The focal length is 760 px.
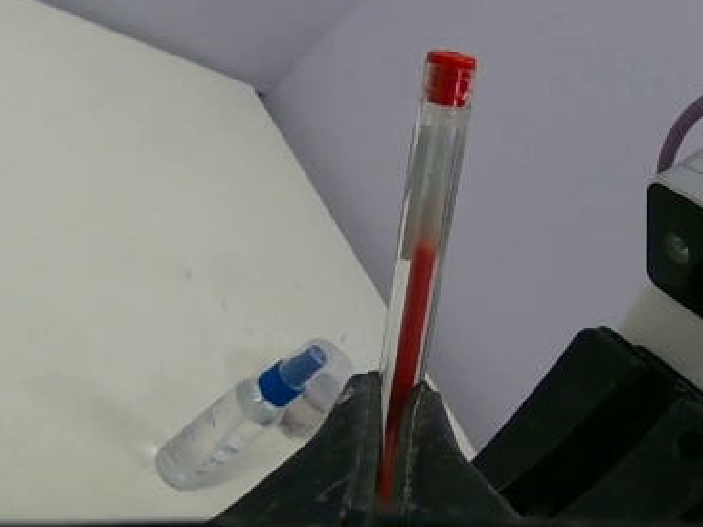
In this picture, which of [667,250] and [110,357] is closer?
[667,250]

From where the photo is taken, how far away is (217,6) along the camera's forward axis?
829 millimetres

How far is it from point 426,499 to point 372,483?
1.5 cm

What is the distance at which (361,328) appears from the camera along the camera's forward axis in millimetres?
762

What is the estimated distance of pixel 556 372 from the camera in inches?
8.14

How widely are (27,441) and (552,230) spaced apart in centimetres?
55.8

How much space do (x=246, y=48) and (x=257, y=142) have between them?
0.409ft

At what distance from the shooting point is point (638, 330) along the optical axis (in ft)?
0.703

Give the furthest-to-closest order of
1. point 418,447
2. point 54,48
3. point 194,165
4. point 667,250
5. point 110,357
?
point 194,165, point 54,48, point 110,357, point 667,250, point 418,447

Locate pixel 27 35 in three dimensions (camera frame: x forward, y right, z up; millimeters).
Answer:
(653, -261, 184)

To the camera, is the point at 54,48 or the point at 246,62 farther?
the point at 246,62

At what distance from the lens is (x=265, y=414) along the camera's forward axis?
424 mm

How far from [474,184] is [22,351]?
53.2cm

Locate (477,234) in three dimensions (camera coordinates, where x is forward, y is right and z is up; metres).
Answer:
(0.834, 0.142, 0.031)

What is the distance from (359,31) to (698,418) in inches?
32.22

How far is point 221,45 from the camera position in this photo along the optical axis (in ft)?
2.892

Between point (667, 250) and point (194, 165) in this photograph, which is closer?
point (667, 250)

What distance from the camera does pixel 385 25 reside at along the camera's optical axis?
2.987 ft

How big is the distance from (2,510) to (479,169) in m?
0.605

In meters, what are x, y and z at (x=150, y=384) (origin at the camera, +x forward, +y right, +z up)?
(0.494, -0.128, -0.078)

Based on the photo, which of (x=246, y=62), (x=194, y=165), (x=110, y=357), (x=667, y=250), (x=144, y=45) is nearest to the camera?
(x=667, y=250)

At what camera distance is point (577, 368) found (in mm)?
204

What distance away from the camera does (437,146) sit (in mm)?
127
